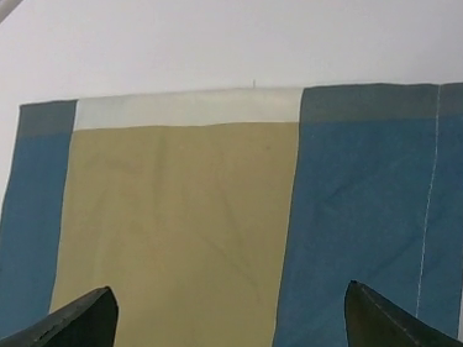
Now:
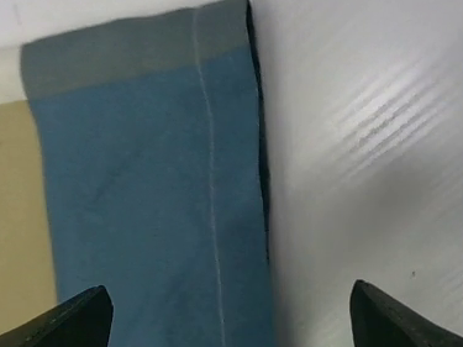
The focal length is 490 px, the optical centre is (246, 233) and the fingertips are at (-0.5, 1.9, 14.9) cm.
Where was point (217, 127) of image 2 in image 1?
[440, 161]
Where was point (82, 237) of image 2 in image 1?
[315, 220]
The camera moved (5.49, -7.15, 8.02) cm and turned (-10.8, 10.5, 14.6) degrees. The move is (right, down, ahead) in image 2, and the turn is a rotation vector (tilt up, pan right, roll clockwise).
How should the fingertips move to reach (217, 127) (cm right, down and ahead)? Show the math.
In image 1: (440, 161)
Lens distortion: small
Without the rotation = (440, 161) rotated by (10.8, -10.5, -14.6) degrees = (315, 33)
Shift in x = 315 - 217 = 98 px
Pixels from centre = 315 - 246 = 69 px
Depth = (focal length · move right - pixels from centre · move ahead) / shift = (490 · 5.49 - 69 · 8.02) / 98 = (2690.1 - 553.38) / 98 = 2136.72 / 98 = 21.8 cm
Right of the camera = (x - centre x) · depth / focal length = (217 - 246) · 21.8 / 490 = -1.3 cm
Down from the camera = (y - centre y) · depth / focal length = (127 - 233) · 21.8 / 490 = -4.7 cm
Offset = (right, down, depth) - fingertips = (-1.3, -4.7, 21.8) - (-0.5, 1.9, 14.9) = (-0.8, -6.6, 6.9) cm
Between the fingers? no
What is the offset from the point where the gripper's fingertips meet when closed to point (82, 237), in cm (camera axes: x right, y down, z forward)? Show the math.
In image 1: (315, 220)
Lens distortion: small
Without the rotation = (315, 220) rotated by (10.8, -10.5, -14.6) degrees = (209, 121)
Shift in x = 209 - 82 = 127 px
Pixels from centre = 209 - 246 = -37 px
Depth = (focal length · move right - pixels from centre · move ahead) / shift = (490 · 5.49 - (-37) · 8.02) / 127 = (2690.1 - (-296.74)) / 127 = 2986.84 / 127 = 23.5 cm
Right of the camera = (x - centre x) · depth / focal length = (82 - 246) · 23.5 / 490 = -7.9 cm
Down from the camera = (y - centre y) · depth / focal length = (237 - 233) · 23.5 / 490 = 0.2 cm
Offset = (right, down, depth) - fingertips = (-7.9, 0.2, 23.5) - (-0.5, 1.9, 14.9) = (-7.4, -1.7, 8.6) cm
Between the fingers? no
